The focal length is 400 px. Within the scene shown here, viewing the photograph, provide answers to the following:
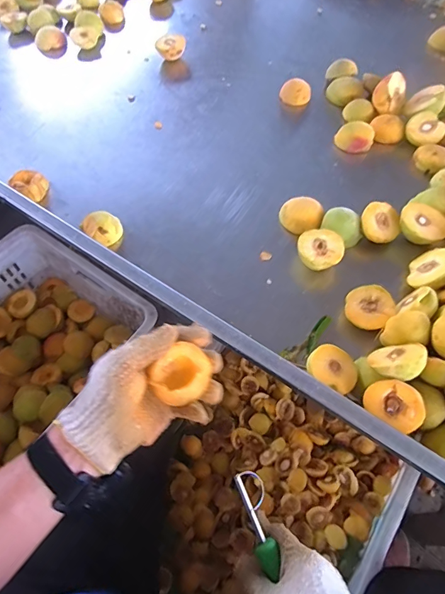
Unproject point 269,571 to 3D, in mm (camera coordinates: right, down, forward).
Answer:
(43, 249, 370)

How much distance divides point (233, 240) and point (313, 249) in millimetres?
124

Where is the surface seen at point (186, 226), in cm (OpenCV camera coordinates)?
(-5.6, -11.1, 62.6)

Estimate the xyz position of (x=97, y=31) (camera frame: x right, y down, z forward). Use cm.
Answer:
(-27.6, -58.6, 87.3)

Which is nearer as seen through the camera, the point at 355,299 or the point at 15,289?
the point at 355,299

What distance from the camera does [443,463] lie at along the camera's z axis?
410 mm

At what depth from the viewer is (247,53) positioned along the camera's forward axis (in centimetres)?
87.7

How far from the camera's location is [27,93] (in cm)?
79.4

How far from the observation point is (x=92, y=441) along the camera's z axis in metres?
0.34

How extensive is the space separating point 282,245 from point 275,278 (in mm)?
61

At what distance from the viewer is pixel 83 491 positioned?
0.34 meters

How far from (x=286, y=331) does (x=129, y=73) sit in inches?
26.05

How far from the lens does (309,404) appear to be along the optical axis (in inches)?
25.59

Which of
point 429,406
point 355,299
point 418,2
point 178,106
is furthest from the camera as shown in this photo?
point 418,2

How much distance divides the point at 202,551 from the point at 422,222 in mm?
552

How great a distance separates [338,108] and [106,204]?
475 mm

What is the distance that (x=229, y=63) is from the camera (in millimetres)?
855

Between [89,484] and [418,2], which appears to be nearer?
[89,484]

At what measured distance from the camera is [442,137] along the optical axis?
2.284 feet

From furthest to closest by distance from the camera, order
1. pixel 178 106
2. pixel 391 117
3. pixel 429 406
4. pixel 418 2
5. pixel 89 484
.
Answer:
1. pixel 418 2
2. pixel 178 106
3. pixel 391 117
4. pixel 429 406
5. pixel 89 484

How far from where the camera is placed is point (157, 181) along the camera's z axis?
673 mm

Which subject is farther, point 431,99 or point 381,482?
point 431,99

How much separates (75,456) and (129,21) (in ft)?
3.30
